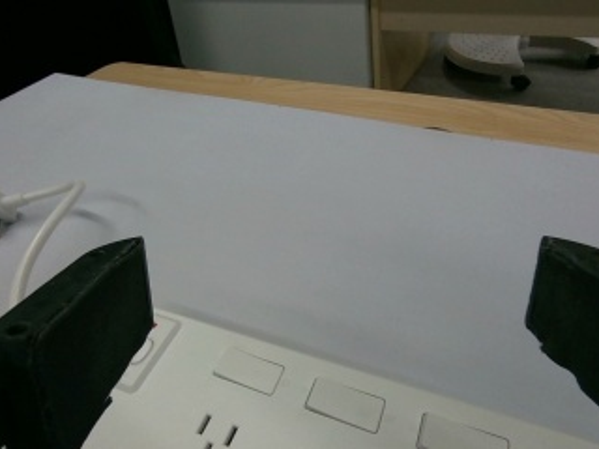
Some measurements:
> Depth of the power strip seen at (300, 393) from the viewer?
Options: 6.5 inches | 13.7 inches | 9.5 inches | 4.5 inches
6.5 inches
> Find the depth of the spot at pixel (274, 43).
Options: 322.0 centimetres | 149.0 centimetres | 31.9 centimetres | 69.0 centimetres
149.0 centimetres
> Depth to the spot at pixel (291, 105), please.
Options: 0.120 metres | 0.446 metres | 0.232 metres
0.446 metres
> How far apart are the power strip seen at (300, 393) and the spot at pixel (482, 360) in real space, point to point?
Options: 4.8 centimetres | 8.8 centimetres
8.8 centimetres
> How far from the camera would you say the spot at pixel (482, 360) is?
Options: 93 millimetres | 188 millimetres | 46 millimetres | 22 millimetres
188 millimetres
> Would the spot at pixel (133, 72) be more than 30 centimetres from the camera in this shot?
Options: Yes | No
Yes
